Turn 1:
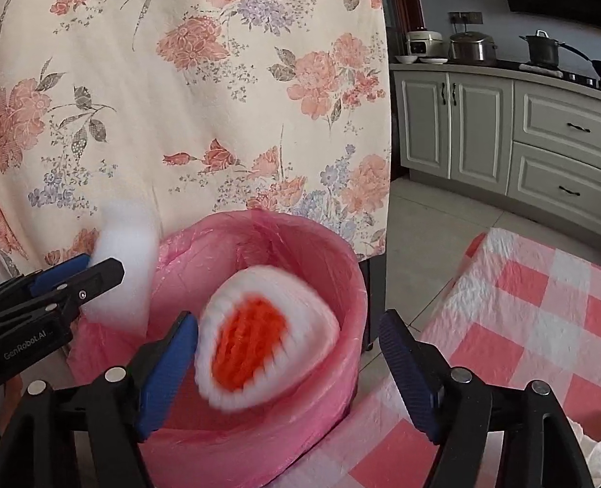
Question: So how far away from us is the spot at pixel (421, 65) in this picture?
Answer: 137.7 cm.

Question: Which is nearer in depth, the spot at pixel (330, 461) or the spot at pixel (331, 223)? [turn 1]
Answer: The spot at pixel (330, 461).

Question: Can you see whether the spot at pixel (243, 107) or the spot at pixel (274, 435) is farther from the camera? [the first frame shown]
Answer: The spot at pixel (243, 107).

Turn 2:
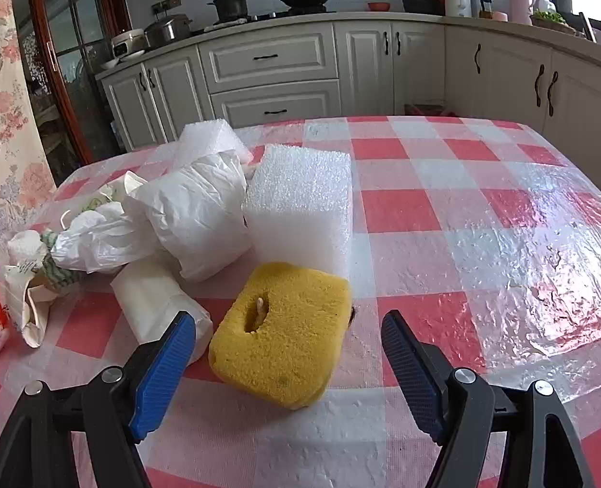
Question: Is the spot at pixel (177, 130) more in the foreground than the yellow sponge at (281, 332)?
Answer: No.

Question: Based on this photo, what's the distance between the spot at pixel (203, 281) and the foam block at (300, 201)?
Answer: 9.9 cm.

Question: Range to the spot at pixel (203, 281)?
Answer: 19.5 cm.

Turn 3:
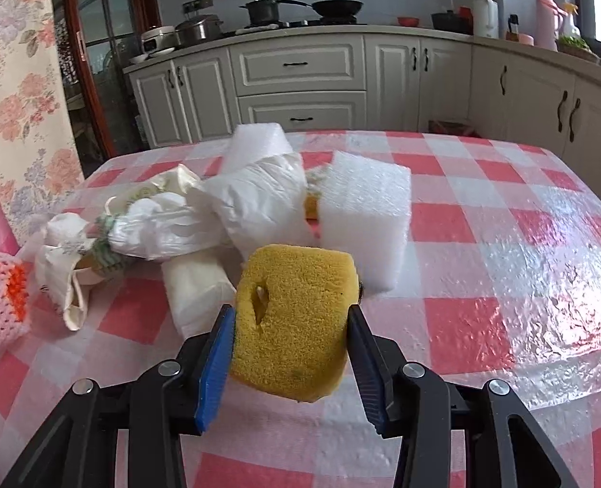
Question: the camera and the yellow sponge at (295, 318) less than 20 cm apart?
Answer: Yes.

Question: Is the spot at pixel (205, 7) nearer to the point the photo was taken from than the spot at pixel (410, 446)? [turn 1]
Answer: No.

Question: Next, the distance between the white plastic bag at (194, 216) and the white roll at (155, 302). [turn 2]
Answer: 5.4 cm.

